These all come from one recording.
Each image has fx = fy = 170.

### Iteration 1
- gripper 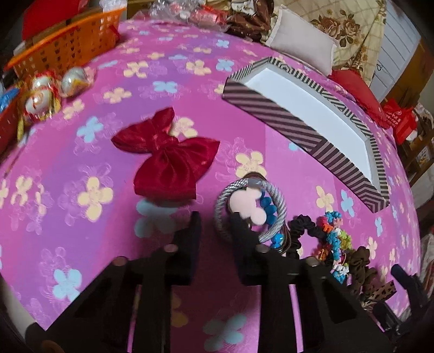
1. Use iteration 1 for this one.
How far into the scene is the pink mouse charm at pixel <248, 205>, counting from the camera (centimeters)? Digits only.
13.3
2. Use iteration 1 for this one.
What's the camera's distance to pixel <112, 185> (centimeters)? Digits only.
13.0

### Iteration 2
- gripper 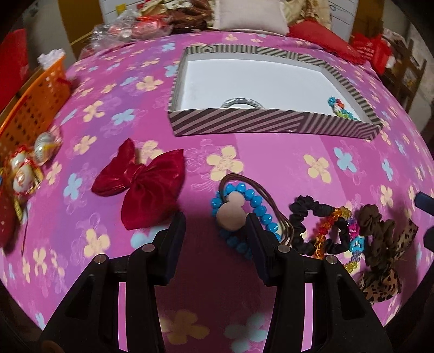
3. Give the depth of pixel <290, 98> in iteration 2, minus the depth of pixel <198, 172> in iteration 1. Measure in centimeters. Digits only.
8.2
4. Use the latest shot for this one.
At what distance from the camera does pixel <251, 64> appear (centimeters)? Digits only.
27.5
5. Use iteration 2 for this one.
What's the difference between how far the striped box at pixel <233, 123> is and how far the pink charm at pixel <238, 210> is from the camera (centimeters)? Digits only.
4.1
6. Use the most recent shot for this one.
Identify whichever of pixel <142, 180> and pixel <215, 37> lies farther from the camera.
pixel <215, 37>
